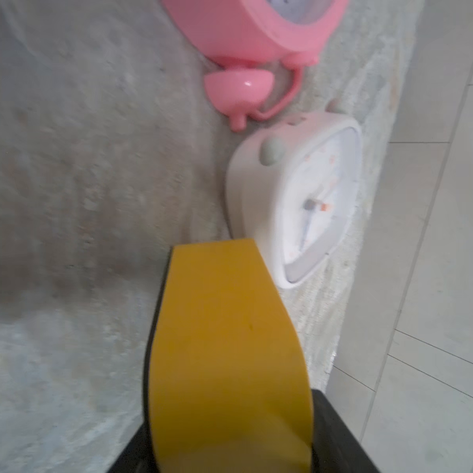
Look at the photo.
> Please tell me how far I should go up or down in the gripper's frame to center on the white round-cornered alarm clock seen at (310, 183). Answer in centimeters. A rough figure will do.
5 centimeters up.
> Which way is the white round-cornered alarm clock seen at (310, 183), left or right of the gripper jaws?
Right.
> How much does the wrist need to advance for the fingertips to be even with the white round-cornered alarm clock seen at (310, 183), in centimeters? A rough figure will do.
10 centimeters.
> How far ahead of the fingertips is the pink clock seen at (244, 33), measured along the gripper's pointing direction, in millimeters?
72 millimeters.
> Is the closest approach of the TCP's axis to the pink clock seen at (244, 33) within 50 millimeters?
No.
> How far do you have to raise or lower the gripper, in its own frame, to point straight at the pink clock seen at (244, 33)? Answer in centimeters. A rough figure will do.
11 centimeters up.
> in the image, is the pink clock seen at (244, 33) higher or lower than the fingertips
Higher.
